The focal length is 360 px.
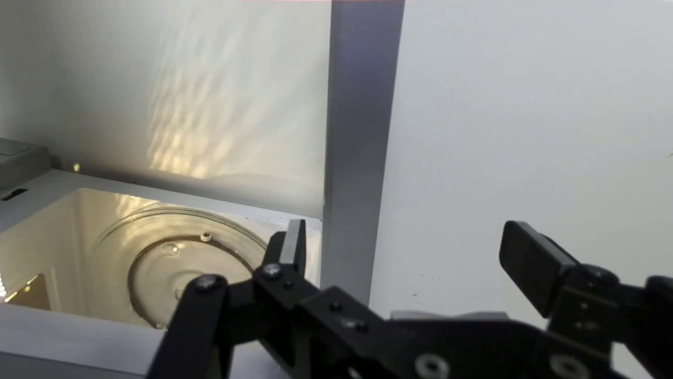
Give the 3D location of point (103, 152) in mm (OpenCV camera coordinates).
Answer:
(-277, -44, 438)

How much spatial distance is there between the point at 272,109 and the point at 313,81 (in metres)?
0.056

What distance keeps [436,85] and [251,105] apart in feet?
0.683

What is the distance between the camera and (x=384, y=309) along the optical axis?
524 millimetres

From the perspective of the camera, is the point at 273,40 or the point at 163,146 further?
the point at 163,146

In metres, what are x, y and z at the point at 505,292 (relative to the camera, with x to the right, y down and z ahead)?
(0.245, 0.146, 0.506)

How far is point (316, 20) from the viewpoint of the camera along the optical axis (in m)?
0.372

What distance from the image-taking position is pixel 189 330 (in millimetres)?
88

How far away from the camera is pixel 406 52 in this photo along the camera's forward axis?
38.3cm

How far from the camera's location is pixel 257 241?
42.3cm

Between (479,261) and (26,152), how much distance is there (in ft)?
1.844

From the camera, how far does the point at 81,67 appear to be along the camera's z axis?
39.7 centimetres

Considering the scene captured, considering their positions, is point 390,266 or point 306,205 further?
point 390,266

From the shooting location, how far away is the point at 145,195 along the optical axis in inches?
16.70

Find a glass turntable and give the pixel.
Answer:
[184,262]

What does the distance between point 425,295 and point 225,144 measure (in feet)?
1.117

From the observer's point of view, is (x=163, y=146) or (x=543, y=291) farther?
(x=163, y=146)

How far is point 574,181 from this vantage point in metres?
0.436
